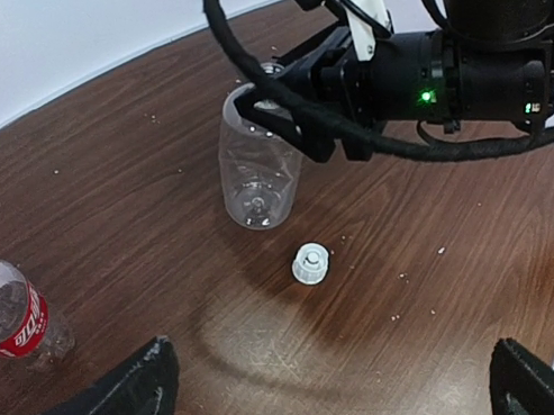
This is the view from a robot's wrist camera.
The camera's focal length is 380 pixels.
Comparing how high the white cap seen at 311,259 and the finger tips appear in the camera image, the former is higher.
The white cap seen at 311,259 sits 24.7 centimetres from the gripper's fingertips.
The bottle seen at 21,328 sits 22.5 centimetres from the gripper's fingertips.
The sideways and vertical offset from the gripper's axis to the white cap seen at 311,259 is 2.0 centimetres to the left and 12.7 centimetres down.
